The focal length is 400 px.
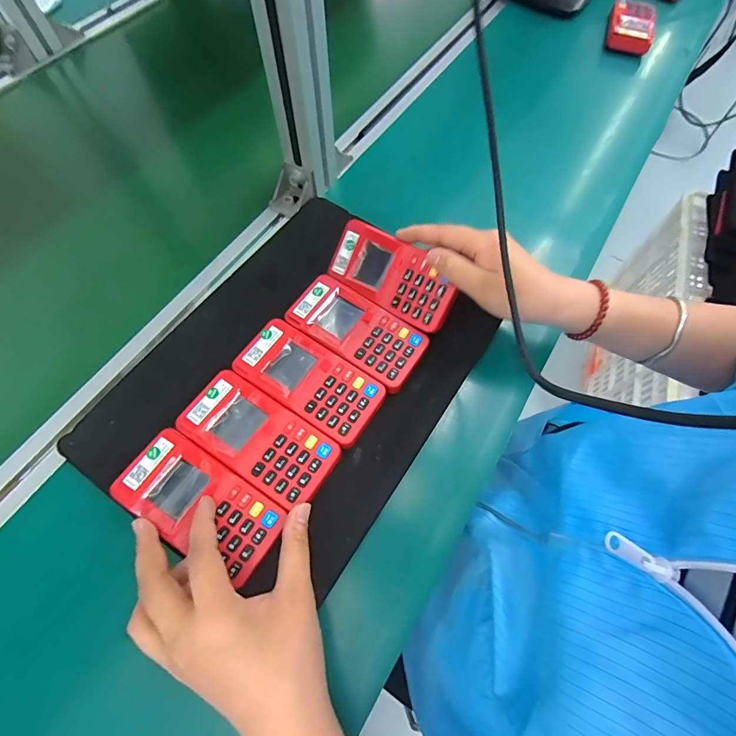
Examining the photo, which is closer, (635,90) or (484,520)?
(484,520)

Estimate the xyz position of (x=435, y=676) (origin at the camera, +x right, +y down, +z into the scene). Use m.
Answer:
(0.056, 0.257, 0.331)

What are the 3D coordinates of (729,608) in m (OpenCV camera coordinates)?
(0.164, 0.109, 0.176)

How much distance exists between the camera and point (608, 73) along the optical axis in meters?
0.606

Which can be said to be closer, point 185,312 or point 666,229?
point 185,312

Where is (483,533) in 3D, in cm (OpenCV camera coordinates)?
(9.8, 14.0, 33.6)

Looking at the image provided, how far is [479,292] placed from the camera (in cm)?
32.0

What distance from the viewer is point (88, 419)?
0.339m

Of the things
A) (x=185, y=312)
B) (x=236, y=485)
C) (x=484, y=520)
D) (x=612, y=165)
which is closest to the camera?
(x=236, y=485)

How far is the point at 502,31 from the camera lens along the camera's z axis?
0.604 meters

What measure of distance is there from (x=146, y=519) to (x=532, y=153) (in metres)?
0.881

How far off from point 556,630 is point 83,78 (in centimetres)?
82.6

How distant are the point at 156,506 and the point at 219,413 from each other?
0.256 ft

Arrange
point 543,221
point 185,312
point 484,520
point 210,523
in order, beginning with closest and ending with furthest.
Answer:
1. point 210,523
2. point 484,520
3. point 185,312
4. point 543,221

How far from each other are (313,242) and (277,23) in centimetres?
17.6

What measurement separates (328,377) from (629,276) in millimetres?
1039

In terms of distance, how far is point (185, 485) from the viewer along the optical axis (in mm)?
303

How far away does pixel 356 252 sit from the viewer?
374mm

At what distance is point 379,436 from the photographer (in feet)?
1.111

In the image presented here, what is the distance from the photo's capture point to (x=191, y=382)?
382 mm

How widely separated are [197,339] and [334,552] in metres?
0.233

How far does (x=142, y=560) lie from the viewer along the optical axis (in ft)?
0.854
